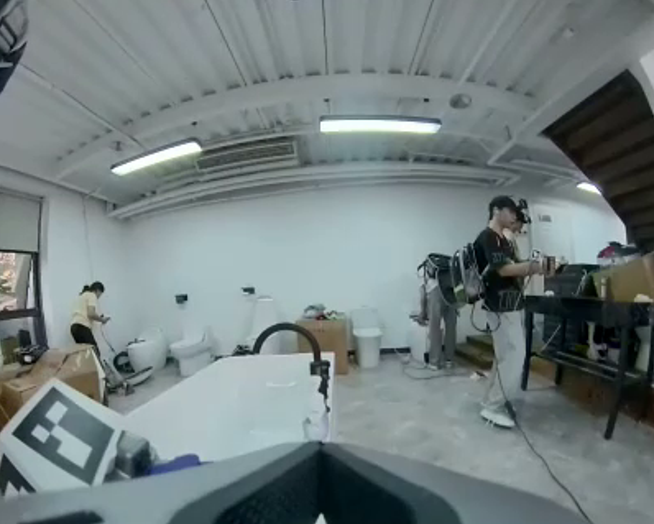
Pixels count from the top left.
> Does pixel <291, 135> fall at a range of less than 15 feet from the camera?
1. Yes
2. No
1. Yes
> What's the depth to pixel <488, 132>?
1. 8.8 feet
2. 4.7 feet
1. 8.8 feet
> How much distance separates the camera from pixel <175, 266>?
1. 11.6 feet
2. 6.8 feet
1. 11.6 feet
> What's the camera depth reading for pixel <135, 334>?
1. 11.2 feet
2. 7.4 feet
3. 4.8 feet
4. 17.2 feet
1. 11.2 feet
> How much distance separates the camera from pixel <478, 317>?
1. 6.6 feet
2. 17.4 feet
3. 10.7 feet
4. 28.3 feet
3. 10.7 feet
